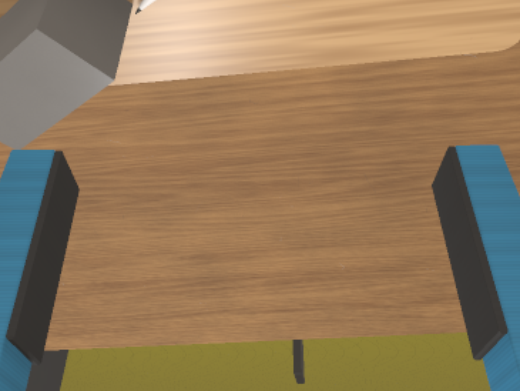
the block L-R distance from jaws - left 7.6 centimeters
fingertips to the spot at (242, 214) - 26.8 centimeters
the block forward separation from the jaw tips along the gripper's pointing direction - 8.1 centimeters
